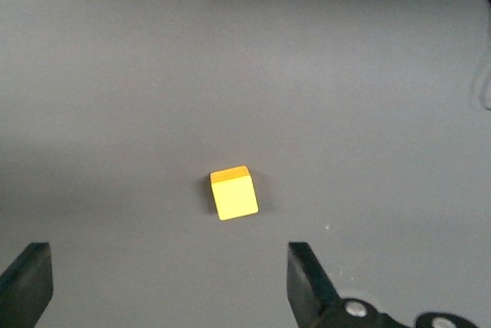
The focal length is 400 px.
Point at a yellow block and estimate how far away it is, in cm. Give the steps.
Location: (232, 185)
Endpoints: (228, 168), (239, 216)
Size in the image = √((239 - 228)² + (216 - 168)²) = 49 px
True size ≈ 6.3 cm
Distance = focal length × true size / size in the image = 400 × 6.3 / 49 = 51.4 cm
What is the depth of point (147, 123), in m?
0.542
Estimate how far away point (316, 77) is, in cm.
53.2
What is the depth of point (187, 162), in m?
0.549
